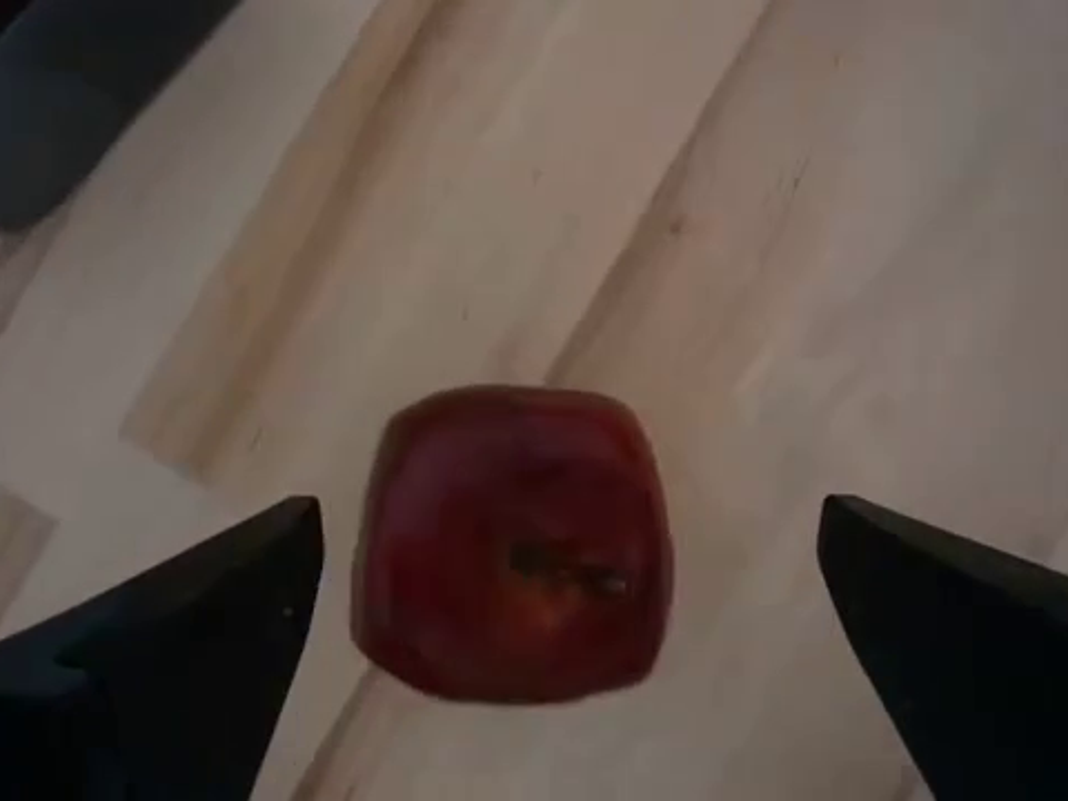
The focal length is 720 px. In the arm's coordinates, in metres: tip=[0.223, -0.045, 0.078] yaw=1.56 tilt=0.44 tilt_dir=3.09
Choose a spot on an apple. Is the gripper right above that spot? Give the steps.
Apple: pixel (515, 546)
Spot straight below the gripper: (575, 529)
Offset right in the image: about -0.010 m
Offset up in the image: about -0.003 m
Image right, in the arm's axes = (cos(yaw), sin(yaw)) = (cos(1.56), sin(1.56)) = (0.011, 1.000)
Image up, in the arm's axes = (-sin(yaw), cos(yaw)) = (-1.000, 0.011)
Move = offset right * image right + offset up * image up = -0.010 * (0.011, 1.000) + (-0.003) * (-1.000, 0.011) = (0.003, -0.010) m
Target = tip + move = (0.223, -0.045) + (0.003, -0.010) = (0.226, -0.055) m
Length of the move = sqrt(0.003^2 + (-0.010)^2) = 0.010 m
Lined up (within 0.02 m)? 0.010 < 0.02, so yes
